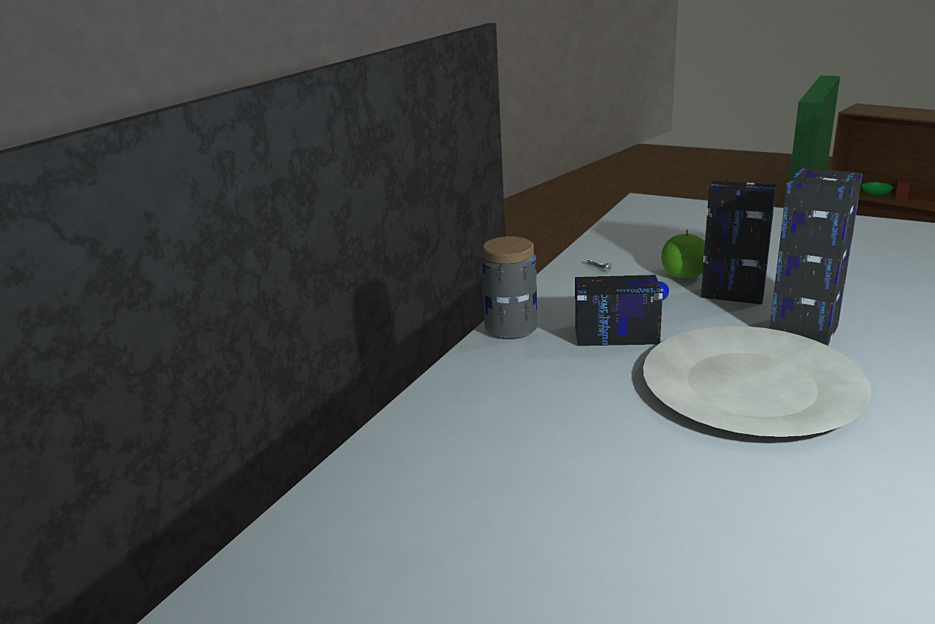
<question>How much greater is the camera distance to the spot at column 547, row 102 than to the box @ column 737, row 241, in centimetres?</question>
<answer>362.6</answer>
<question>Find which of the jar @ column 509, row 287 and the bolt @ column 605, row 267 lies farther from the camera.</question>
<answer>bolt</answer>
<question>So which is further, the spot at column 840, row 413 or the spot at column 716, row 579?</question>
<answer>spot at column 840, row 413</answer>
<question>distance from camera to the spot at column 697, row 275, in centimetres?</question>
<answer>126.4</answer>
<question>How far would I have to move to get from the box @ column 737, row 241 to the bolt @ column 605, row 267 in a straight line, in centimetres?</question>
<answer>23.5</answer>
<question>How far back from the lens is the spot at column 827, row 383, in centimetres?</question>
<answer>95.6</answer>
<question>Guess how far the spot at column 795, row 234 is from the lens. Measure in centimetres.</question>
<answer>100.7</answer>
